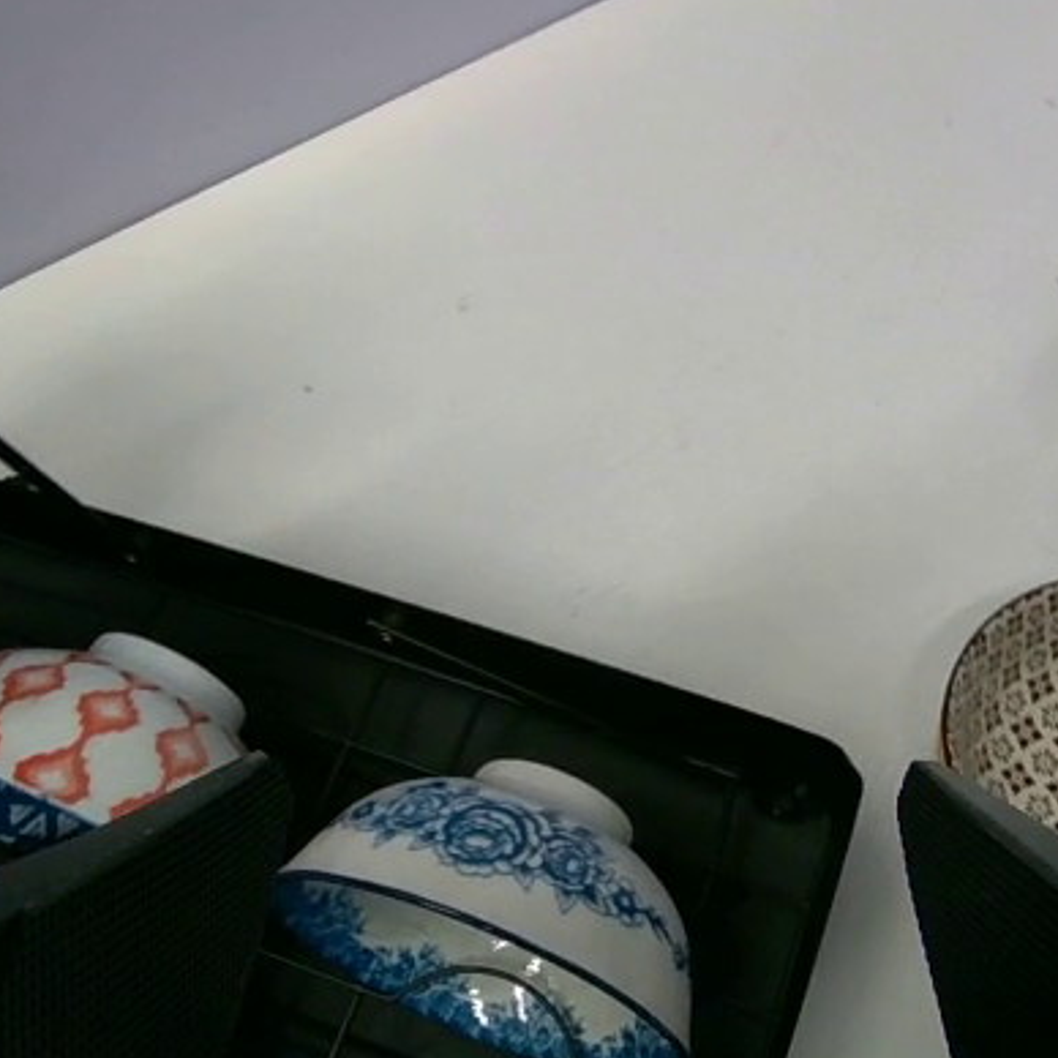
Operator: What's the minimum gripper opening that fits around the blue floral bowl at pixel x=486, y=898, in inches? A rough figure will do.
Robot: around 4 in
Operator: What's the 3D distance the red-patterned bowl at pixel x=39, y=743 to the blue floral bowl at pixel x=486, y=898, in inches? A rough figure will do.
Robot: around 5 in
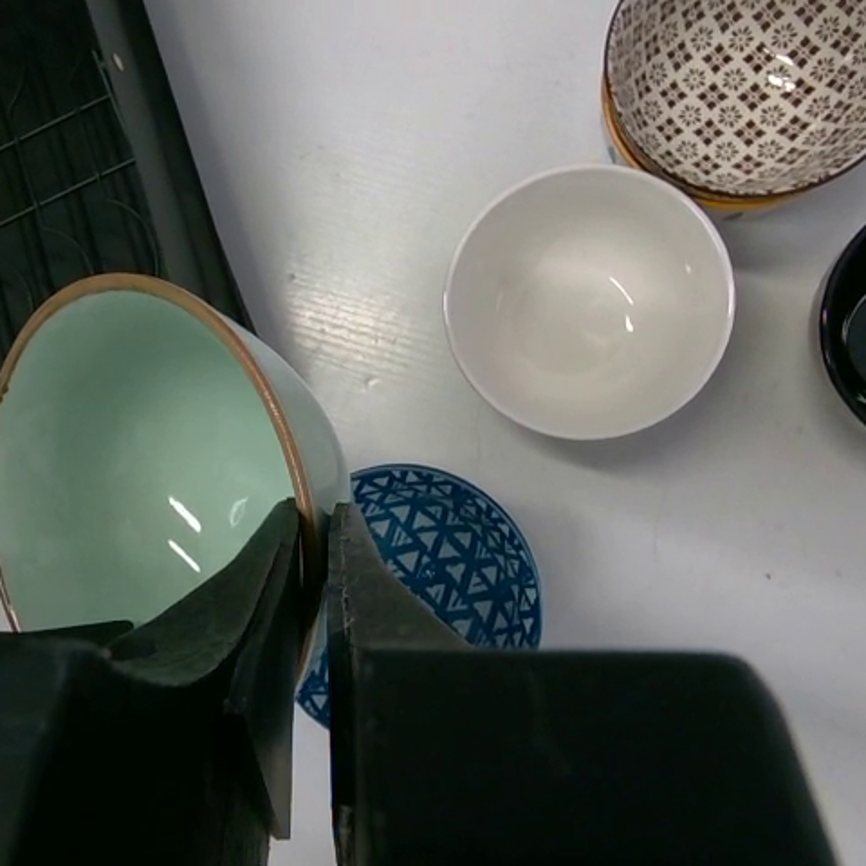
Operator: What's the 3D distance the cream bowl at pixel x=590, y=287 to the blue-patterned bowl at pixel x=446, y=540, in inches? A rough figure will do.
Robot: around 6 in
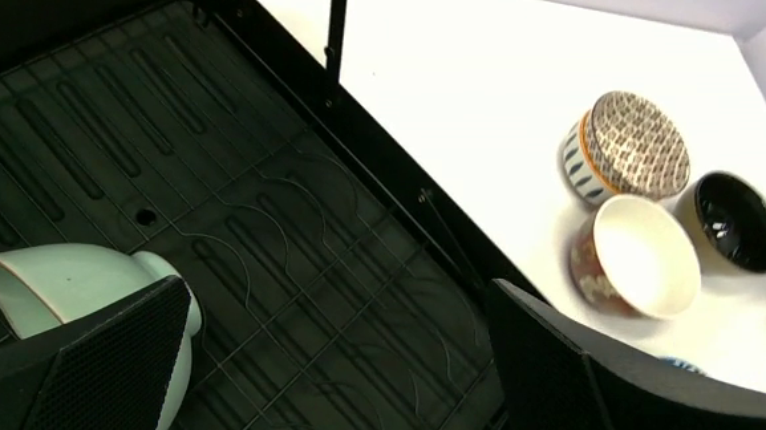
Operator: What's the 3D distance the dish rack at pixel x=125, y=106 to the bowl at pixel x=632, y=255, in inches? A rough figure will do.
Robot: around 19 in
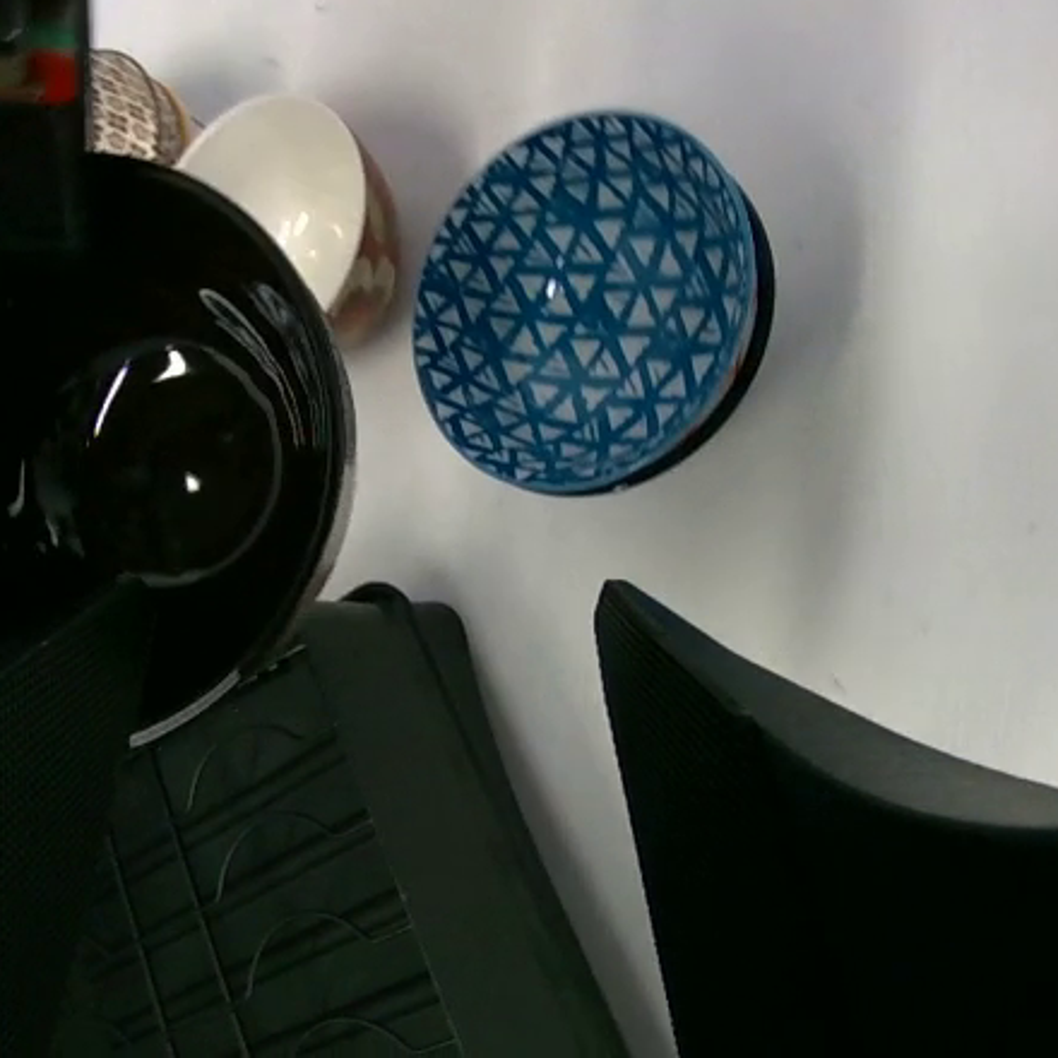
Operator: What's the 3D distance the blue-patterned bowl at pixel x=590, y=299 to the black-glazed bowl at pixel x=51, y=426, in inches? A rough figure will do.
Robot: around 8 in
